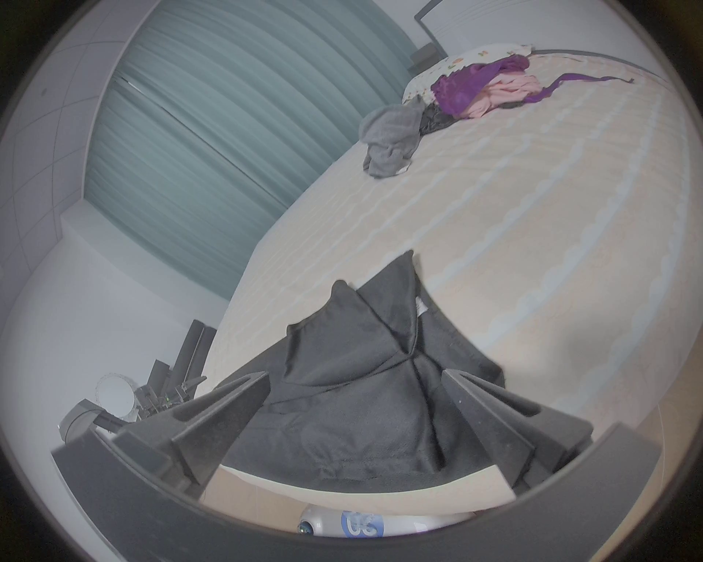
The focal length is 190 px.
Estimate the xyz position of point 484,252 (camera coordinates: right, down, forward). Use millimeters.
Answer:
(132, -29, 163)

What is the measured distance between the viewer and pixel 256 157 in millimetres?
1275

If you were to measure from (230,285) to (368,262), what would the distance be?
98.62 inches

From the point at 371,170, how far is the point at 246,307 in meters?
0.610

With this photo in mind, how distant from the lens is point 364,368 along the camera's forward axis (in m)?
0.177

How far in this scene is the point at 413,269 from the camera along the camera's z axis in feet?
0.671

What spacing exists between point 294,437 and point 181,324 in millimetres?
2507

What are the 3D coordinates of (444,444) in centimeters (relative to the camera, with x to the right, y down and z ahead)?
(6.5, 11.5, 9.8)

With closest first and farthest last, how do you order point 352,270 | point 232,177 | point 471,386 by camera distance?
1. point 471,386
2. point 352,270
3. point 232,177

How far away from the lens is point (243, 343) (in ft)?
1.577

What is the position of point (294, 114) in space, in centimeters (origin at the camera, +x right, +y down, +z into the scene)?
(-42.4, -124.4, 109.8)

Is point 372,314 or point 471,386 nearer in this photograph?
point 471,386

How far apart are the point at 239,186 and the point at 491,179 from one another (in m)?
1.825

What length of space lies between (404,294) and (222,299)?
9.265 ft

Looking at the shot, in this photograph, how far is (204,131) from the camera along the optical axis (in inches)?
40.29

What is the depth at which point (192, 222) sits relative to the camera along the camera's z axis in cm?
155.2

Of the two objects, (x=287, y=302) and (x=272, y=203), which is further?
(x=272, y=203)

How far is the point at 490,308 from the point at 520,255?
0.058 meters

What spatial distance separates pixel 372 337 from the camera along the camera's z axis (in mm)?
196

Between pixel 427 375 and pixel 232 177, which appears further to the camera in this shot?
pixel 232 177

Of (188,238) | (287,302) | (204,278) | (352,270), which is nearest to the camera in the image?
(352,270)

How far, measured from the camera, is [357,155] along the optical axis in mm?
767

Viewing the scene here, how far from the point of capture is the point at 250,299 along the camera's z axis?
66.3cm
